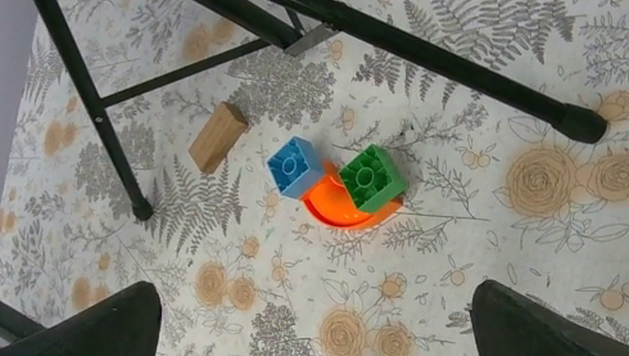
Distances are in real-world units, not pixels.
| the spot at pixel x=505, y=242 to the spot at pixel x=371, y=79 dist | 0.159 m |
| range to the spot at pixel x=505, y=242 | 0.334 m |
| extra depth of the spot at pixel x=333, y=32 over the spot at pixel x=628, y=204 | 0.151 m |
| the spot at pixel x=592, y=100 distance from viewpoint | 0.319 m |
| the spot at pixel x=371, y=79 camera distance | 0.420 m |
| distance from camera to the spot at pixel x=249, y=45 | 0.450 m |
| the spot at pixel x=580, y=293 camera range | 0.302 m |
